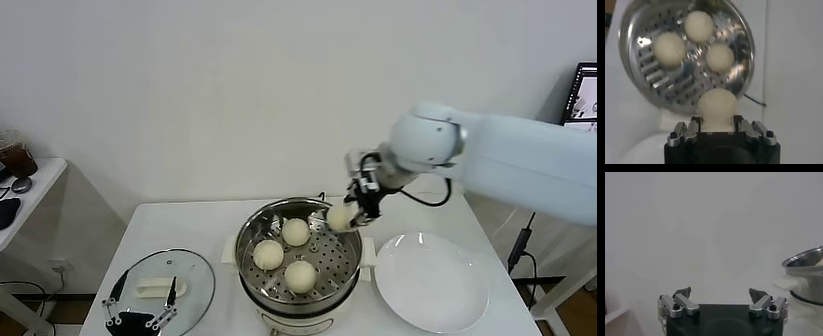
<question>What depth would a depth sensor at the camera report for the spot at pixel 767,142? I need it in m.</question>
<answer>0.145 m.</answer>
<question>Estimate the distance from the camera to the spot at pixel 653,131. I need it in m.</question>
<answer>0.450 m.</answer>
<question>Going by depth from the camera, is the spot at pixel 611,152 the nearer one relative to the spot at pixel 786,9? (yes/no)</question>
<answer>Yes.</answer>
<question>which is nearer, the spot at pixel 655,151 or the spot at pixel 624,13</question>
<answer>The spot at pixel 624,13.</answer>
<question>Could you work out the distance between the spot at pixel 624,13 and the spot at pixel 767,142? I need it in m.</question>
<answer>0.323 m.</answer>
